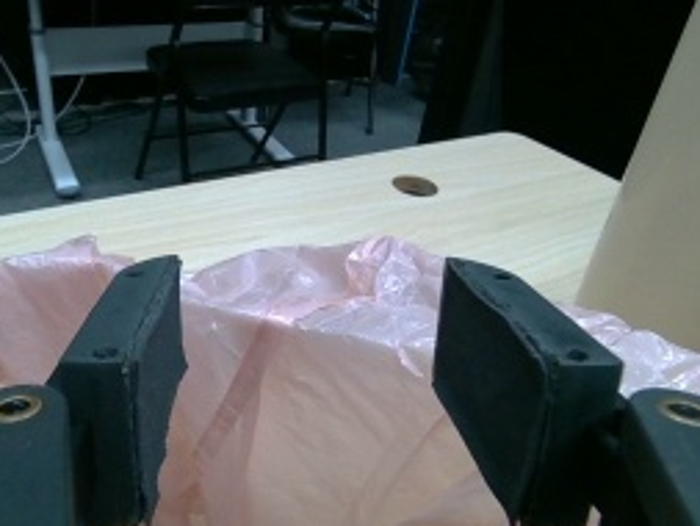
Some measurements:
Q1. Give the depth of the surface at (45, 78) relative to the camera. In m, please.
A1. Along the camera's viewing axis, the surface at (45, 78) is 1.828 meters out.

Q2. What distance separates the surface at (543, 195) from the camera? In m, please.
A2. Seen from the camera, the surface at (543, 195) lies at a depth of 0.702 meters.

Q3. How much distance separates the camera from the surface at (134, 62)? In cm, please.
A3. From the lens, the surface at (134, 62) is about 199.0 centimeters away.

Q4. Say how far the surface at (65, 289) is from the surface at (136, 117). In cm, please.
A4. Measured point to point, the surface at (65, 289) and the surface at (136, 117) are 232.3 centimeters apart.

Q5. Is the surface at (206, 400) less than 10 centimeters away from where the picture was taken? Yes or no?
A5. no

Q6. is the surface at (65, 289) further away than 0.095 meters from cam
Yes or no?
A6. yes

